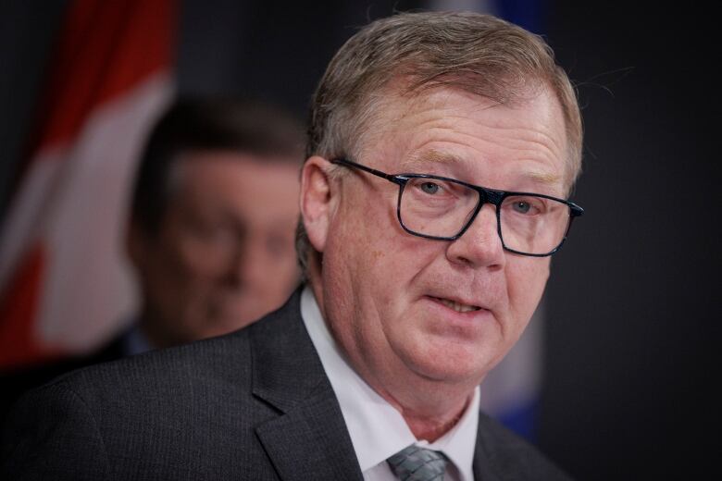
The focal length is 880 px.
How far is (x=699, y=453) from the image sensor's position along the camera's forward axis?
415 cm

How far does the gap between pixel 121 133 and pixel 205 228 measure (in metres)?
0.78

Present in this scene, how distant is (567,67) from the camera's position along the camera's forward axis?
4.18 meters

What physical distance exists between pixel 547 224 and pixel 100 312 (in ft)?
9.64

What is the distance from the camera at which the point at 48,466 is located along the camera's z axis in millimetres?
1773

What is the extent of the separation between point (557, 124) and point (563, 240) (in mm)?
297

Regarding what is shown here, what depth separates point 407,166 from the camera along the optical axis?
6.73 ft

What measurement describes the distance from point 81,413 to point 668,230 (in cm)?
320

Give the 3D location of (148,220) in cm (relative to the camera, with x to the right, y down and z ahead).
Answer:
(-105, -10, 433)

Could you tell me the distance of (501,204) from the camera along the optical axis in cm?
204

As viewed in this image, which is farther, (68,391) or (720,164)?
(720,164)

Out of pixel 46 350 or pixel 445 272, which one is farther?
pixel 46 350

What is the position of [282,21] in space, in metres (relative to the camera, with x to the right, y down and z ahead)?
(-0.43, -1.20, 4.82)

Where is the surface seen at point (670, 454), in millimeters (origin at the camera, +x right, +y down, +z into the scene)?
(1481, 1025, 4207)

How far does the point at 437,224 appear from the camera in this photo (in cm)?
203

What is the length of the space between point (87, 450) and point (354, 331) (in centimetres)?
66

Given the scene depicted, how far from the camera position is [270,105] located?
450 cm

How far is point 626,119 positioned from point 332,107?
2.47 meters

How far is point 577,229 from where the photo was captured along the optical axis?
14.2 ft

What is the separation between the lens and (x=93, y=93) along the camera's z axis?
184 inches
